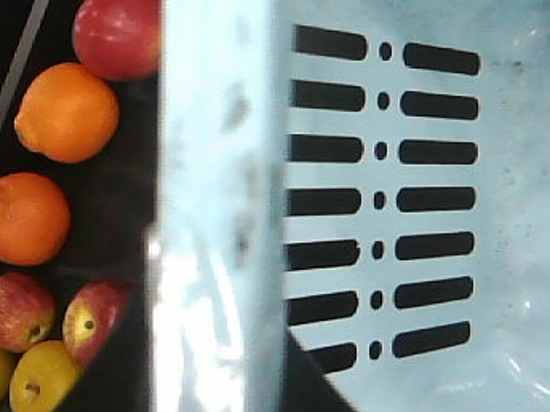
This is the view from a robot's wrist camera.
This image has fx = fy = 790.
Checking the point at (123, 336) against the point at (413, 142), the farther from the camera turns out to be the point at (413, 142).
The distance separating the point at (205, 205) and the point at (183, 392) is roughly 0.018 meters.
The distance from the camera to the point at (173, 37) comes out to 0.079 meters.
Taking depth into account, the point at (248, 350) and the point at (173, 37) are 0.032 meters apart.
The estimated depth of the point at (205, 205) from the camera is 0.077 meters.
